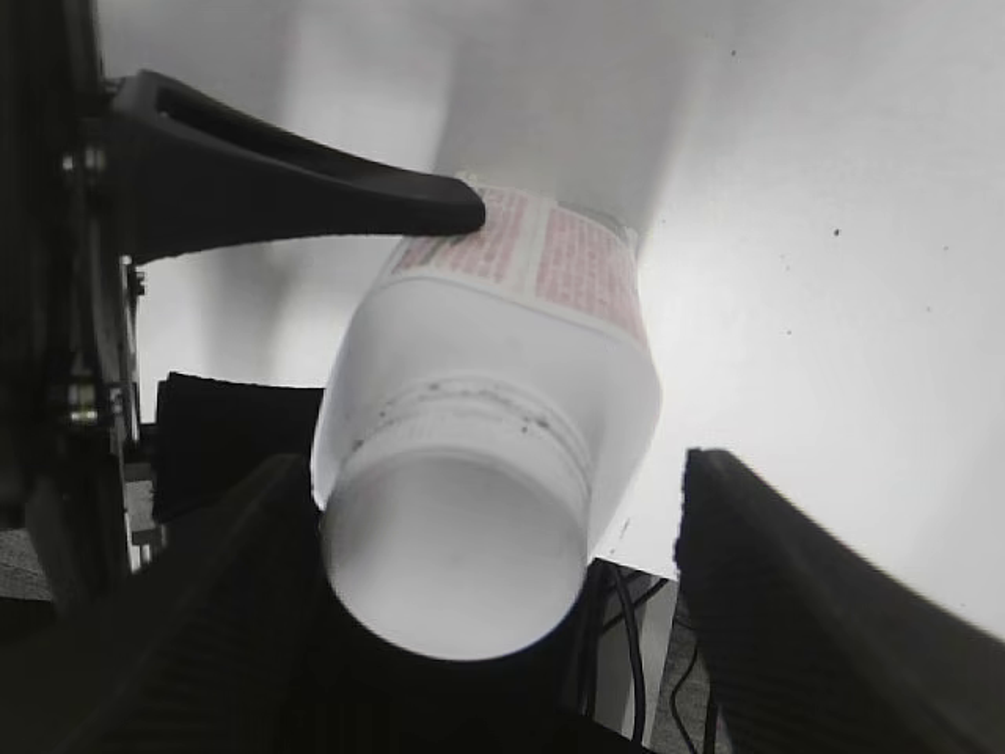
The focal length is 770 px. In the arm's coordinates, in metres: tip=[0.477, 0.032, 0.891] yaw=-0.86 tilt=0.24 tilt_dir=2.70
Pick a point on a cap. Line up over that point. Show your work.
Cap: at (457, 567)
Going straight down, the gripper lands at: (499, 509)
Gap right in the image ≈ -0.004 m
Gap up in the image ≈ 0.000 m
Image right, in the arm's axes = (cos(yaw), sin(yaw)) = (cos(-0.86), sin(-0.86)) = (0.652, -0.758)
Image up, in the arm's axes = (-sin(yaw), cos(yaw)) = (0.758, 0.652)
Move = gap right × image right + gap up × image up = -0.004 × (0.652, -0.758) + 0.000 × (0.758, 0.652) = (-0.003, 0.003) m
Goal = tip + move = (0.477, 0.032) + (-0.003, 0.003) = (0.474, 0.035) m
Length of the move = √((-0.003)² + 0.003²) = 0.004 m
Lined up to begin with (within 0.02 m)? 0.004 < 0.02, so yes
